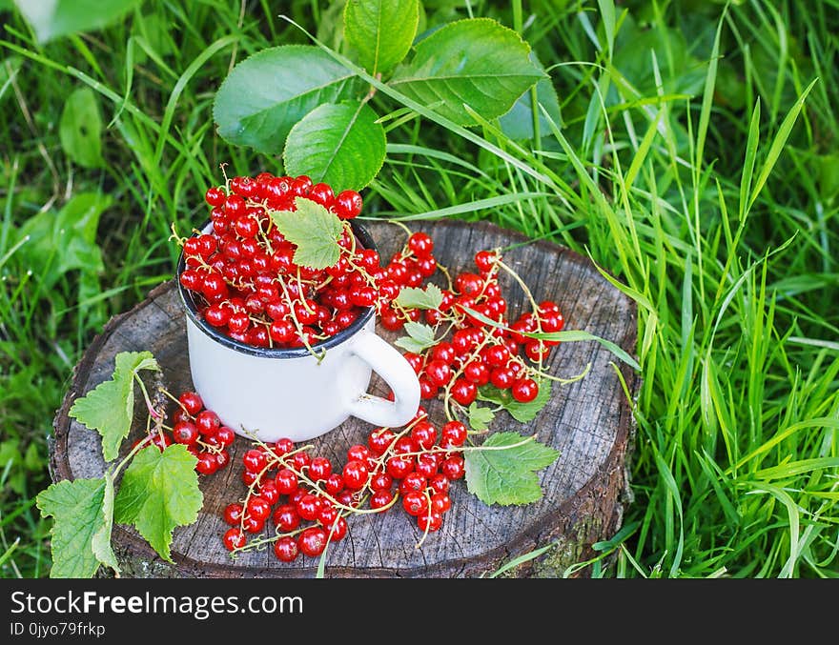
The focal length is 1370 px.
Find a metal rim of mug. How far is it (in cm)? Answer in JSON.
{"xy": [269, 350], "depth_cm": 58.9}
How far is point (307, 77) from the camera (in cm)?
69.9
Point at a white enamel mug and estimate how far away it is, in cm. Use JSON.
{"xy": [297, 378], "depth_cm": 60.4}
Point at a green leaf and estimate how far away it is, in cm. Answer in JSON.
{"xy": [469, 70], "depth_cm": 68.5}
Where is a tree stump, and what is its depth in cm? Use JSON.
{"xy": [394, 535], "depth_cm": 61.4}
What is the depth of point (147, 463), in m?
0.611
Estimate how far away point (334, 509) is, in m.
0.613
